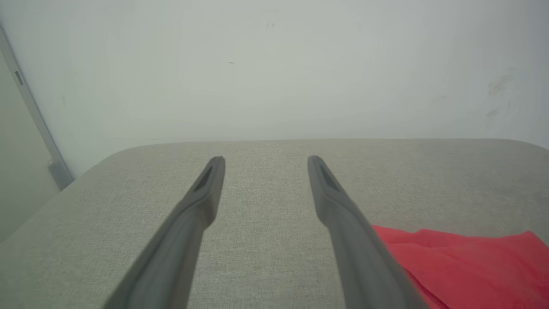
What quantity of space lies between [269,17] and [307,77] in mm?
185

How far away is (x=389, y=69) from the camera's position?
2.002 ft

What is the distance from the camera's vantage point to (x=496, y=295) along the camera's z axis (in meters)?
0.164

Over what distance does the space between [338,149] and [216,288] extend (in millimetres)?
345

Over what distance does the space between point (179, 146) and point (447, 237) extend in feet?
1.668

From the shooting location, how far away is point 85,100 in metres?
0.633

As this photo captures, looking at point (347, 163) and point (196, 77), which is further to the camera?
point (196, 77)

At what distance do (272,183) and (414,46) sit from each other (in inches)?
22.66

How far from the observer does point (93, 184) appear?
1.211 feet

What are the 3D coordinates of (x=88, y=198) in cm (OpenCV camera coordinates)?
(-29.8, 8.5, 32.9)

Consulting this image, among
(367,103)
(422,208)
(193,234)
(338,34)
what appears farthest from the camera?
(367,103)

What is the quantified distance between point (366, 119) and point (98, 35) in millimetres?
813

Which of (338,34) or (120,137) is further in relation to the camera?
(120,137)

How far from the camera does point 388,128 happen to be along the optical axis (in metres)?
0.698

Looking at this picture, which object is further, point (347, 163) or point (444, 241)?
point (347, 163)

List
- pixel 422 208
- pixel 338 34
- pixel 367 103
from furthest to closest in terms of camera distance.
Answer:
pixel 367 103 > pixel 338 34 > pixel 422 208

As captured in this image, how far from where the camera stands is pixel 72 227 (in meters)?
0.275

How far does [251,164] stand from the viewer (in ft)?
1.326

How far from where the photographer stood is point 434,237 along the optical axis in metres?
0.235

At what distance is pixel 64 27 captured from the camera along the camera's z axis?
0.540m

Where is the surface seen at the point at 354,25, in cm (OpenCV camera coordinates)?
(21.4, -32.4, 55.6)

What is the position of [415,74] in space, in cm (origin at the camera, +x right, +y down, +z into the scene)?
(42.3, -21.5, 61.8)

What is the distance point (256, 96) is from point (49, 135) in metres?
0.725
